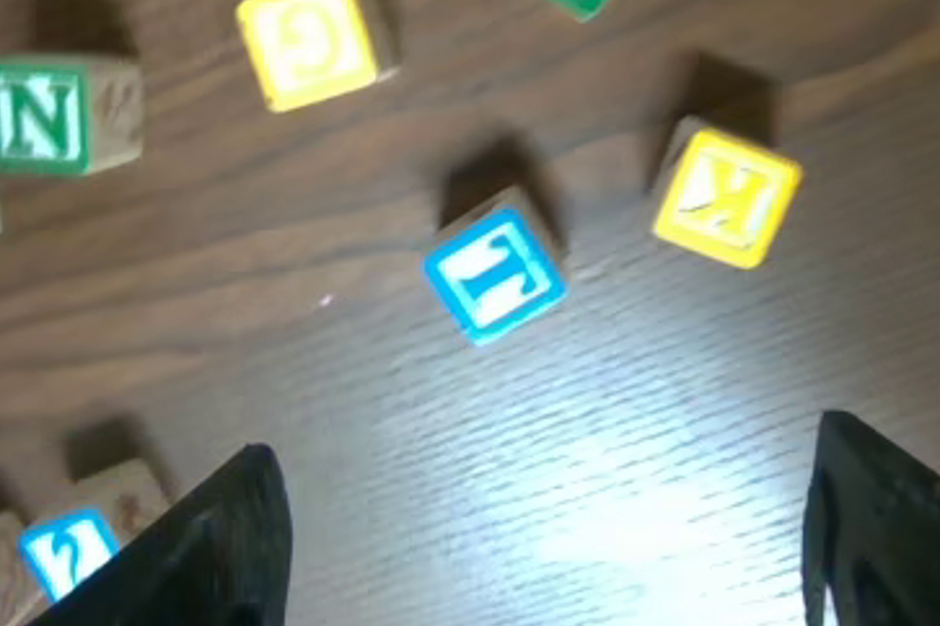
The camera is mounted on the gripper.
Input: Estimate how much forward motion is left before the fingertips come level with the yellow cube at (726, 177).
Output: Close to 0.131 meters.
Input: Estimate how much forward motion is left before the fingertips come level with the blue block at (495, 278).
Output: Close to 0.128 meters.
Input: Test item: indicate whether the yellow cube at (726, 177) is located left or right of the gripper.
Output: Right!
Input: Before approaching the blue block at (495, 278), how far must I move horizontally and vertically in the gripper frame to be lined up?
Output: It's 0.009 meters to the left and 0.045 meters down in the gripper's frame.
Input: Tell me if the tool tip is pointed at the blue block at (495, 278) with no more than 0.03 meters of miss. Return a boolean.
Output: false
